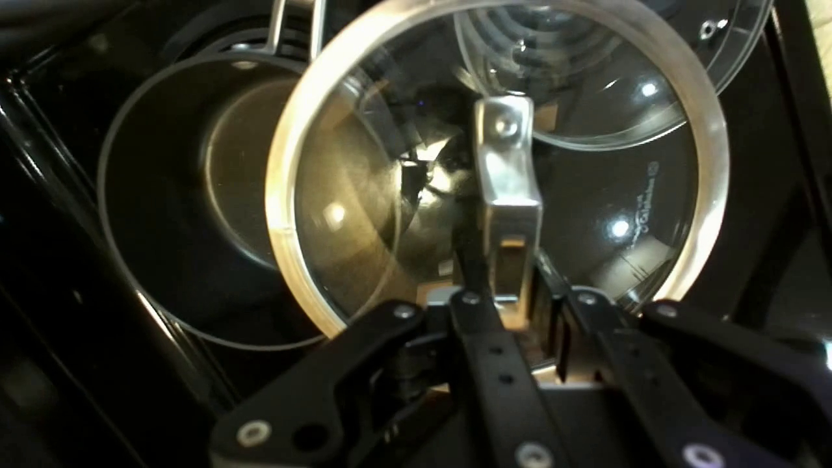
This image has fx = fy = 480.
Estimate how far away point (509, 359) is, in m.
0.096
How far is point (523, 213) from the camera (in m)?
0.150
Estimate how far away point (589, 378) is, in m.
0.110
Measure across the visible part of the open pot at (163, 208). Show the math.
True size ≈ 16.6 cm
Edges: (197, 57), (214, 340)
Size in pixels = √((214 − 197)² + (340 − 57)²) = 284 px
